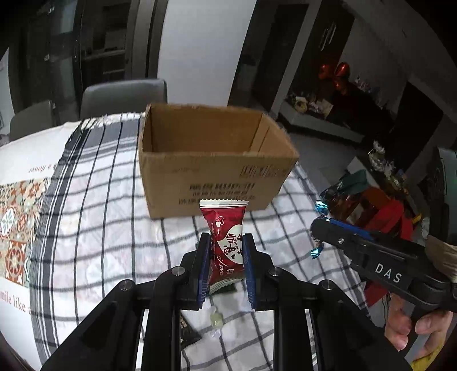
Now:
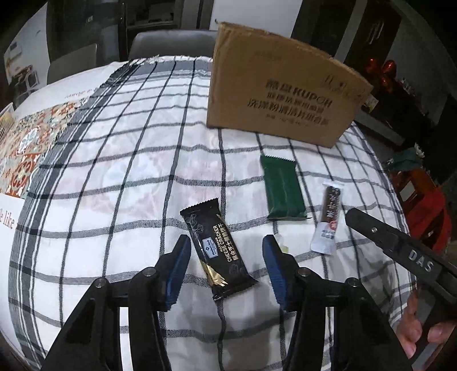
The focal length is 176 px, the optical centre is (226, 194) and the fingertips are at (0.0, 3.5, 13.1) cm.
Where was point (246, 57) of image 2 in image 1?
[165, 174]
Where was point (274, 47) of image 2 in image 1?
[189, 162]
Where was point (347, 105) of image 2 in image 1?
[272, 181]
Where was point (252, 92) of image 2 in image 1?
[180, 195]
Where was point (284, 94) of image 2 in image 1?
[207, 190]
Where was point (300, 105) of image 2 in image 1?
[224, 194]
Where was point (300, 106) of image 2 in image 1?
[224, 194]
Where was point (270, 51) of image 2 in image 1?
[186, 167]
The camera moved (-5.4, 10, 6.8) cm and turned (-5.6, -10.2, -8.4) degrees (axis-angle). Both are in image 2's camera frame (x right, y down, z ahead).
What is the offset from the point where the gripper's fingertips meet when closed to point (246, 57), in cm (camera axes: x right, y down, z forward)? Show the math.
Same point in image 1: (165, 174)
Lens distortion: too large to triangulate
Depth by eye ~ 15.3 cm
Right of the camera ~ 2.2 cm
Down from the camera ~ -15.5 cm
Offset = (right, down, depth) - fingertips = (2.2, -15.5, 15.3) - (0.0, 3.5, 13.1) = (2.2, -19.0, 2.2) cm
Between the fingers? no
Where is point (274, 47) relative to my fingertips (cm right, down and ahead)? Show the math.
Same point in image 1: (189, 162)
Lens distortion: too large to triangulate
Depth by eye ~ 13.9 cm
Right of the camera ~ 5.3 cm
Down from the camera ~ -16.3 cm
Offset = (right, down, depth) - fingertips = (5.3, -16.3, 13.9) - (0.0, 3.5, 13.1) = (5.3, -19.8, 0.8) cm
Between the fingers? no
